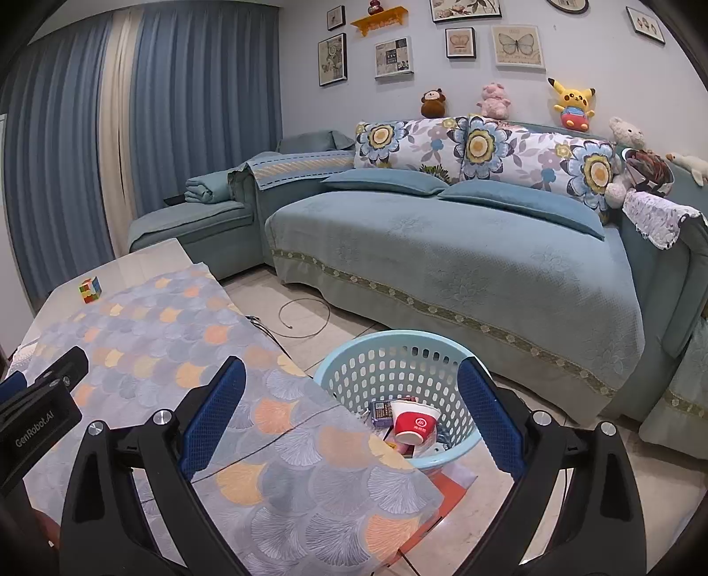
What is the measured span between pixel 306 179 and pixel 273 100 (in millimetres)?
1632

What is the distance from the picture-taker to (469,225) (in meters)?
0.736

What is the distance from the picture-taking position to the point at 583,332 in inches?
18.63

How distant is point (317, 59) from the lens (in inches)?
67.23

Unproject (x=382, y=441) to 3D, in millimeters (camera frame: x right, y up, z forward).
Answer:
(26, -147, 232)

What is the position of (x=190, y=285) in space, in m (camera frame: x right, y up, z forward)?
(-0.369, 0.006, 0.534)

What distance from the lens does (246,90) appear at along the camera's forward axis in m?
1.934

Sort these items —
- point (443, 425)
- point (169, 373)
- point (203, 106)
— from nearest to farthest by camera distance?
point (169, 373), point (443, 425), point (203, 106)

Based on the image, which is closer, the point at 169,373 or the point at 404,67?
the point at 169,373

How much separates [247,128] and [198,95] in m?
0.607

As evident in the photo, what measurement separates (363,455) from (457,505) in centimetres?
41.7

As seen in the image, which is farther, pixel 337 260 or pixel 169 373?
pixel 337 260

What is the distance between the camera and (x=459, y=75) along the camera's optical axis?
44.64 inches

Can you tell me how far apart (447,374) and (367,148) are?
134.2cm

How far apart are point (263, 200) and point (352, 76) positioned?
4.183ft

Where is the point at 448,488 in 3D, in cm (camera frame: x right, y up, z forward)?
(19.0, -40.5, 41.9)

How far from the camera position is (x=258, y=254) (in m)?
1.510

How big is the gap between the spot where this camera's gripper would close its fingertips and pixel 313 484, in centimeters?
14.2

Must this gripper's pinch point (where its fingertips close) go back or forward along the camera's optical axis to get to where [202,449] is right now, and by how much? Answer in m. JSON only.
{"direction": "back", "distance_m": 0.064}

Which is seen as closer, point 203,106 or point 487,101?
point 487,101

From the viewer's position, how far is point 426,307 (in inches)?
31.56

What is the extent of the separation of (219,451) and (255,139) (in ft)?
8.774

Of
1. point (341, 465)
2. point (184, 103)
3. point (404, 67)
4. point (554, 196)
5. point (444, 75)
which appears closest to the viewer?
point (341, 465)

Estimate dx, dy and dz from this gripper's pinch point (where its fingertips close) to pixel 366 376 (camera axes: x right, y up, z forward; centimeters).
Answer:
(2.1, -12.9, 36.3)

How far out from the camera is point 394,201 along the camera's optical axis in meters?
1.014

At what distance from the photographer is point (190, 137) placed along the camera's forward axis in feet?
5.769

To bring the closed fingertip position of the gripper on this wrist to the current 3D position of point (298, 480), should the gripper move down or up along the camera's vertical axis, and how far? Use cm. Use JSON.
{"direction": "down", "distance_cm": 12.6}
